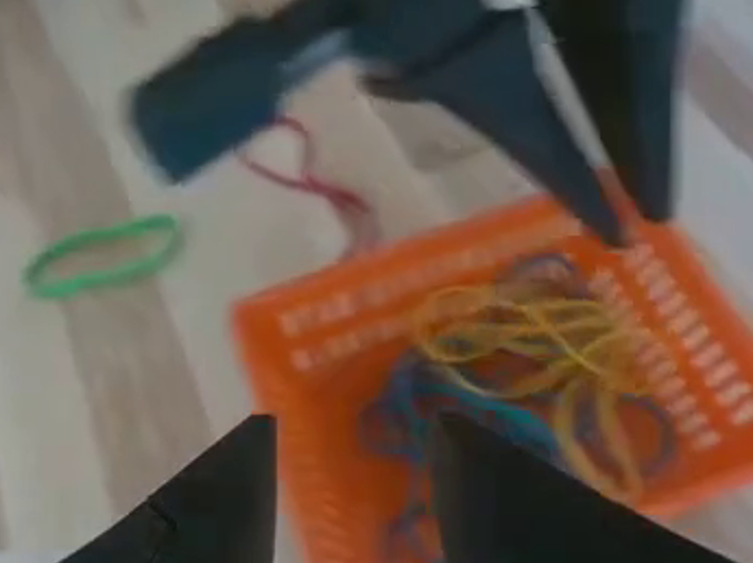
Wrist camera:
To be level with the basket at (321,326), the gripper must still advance 153 mm.
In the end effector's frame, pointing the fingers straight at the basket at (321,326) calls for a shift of 1 mm right and 41 mm down.
